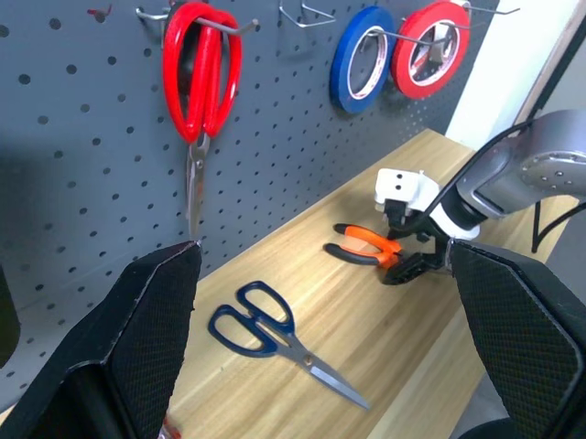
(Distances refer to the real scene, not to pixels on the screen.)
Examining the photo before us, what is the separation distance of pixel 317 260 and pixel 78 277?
0.257 meters

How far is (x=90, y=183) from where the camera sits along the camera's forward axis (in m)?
0.264

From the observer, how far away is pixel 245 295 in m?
0.403

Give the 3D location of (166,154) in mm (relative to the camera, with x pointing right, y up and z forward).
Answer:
(-105, 56, 299)

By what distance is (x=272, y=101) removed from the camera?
352mm

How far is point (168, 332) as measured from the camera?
0.077 m

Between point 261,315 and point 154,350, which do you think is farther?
point 261,315

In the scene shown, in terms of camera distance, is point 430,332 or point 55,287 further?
point 430,332

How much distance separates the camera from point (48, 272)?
279 millimetres

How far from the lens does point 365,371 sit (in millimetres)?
354

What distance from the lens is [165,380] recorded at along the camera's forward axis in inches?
2.95

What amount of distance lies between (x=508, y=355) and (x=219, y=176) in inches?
12.61

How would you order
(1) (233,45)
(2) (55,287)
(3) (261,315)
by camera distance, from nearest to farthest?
1. (1) (233,45)
2. (2) (55,287)
3. (3) (261,315)

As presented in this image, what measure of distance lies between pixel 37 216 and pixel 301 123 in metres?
0.269

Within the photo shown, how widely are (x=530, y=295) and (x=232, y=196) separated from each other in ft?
1.128

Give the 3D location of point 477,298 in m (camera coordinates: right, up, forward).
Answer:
(0.046, -0.019, 0.088)

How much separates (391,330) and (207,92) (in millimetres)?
301

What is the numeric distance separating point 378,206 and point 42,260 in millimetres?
318

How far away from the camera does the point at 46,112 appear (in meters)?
0.218

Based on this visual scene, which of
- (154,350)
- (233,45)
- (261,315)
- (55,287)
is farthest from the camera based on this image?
(261,315)

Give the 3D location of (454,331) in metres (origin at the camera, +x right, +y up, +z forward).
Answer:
(0.180, -0.123, 0.396)

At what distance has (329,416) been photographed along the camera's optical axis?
0.319 metres

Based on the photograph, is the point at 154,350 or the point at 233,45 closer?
the point at 154,350
